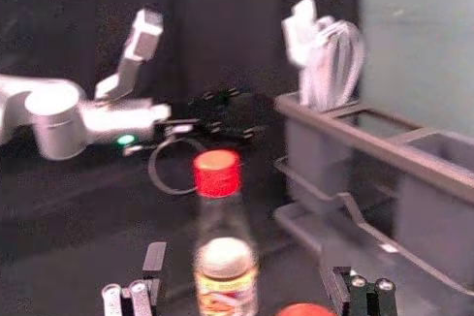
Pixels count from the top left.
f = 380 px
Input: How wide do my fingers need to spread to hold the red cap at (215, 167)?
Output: 3.2 cm or so.
